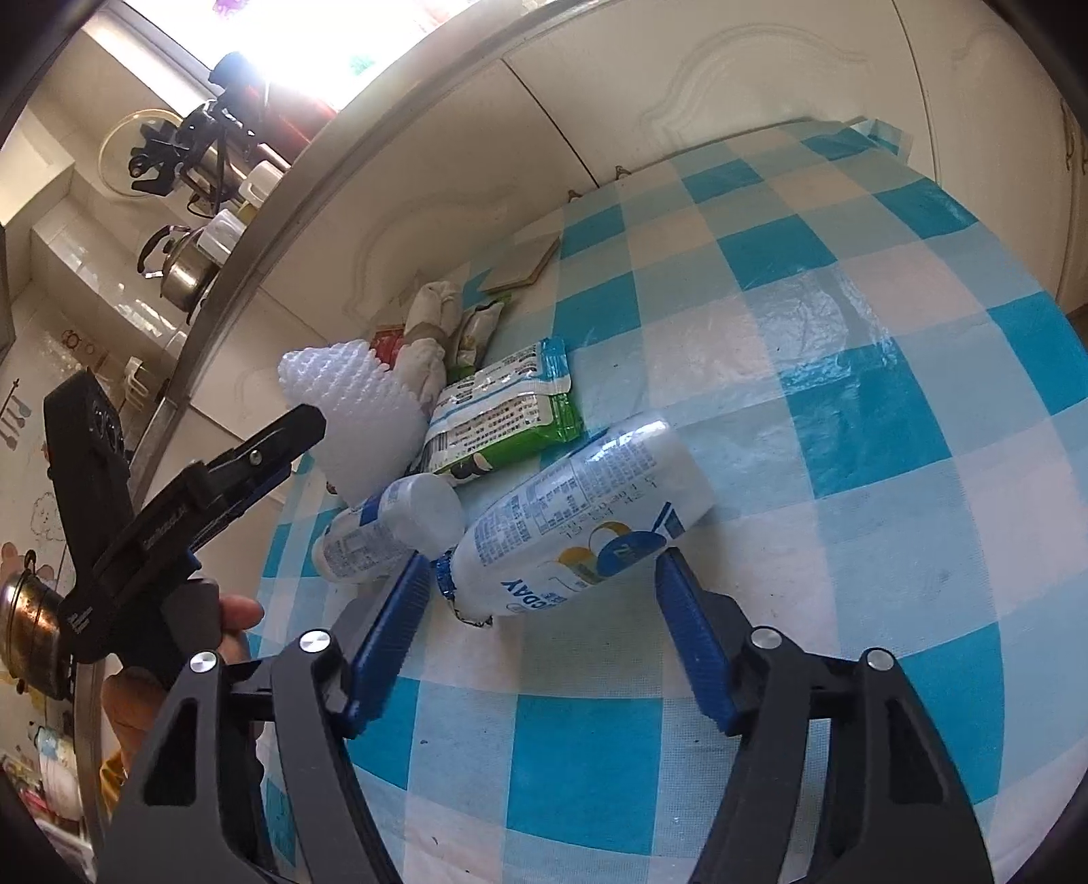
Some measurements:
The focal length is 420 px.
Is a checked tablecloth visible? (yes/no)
Yes.
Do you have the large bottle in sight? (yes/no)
Yes.
